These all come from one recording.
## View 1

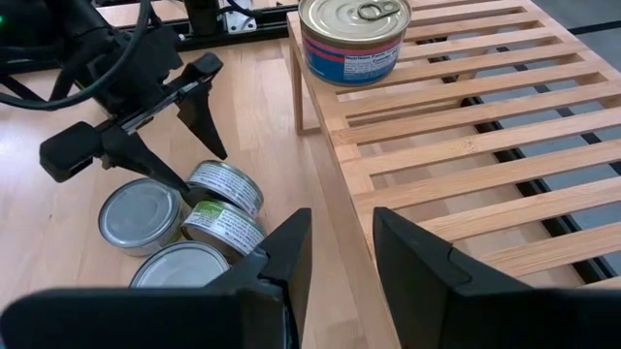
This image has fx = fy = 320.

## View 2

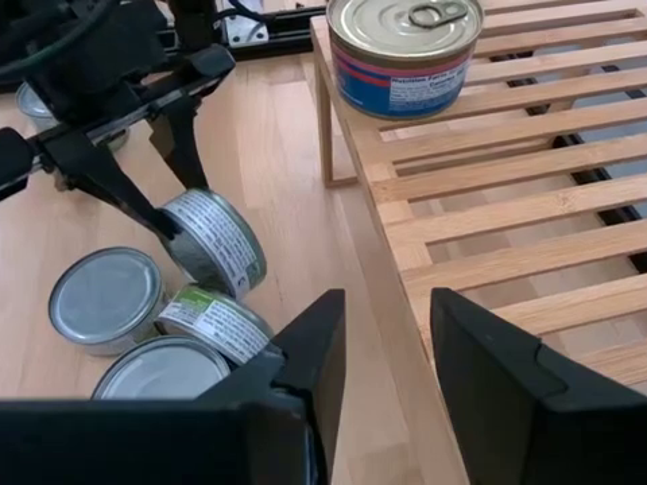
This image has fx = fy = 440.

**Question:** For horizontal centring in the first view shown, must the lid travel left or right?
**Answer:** Right

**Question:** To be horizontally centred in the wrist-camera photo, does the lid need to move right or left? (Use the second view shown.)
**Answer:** Right

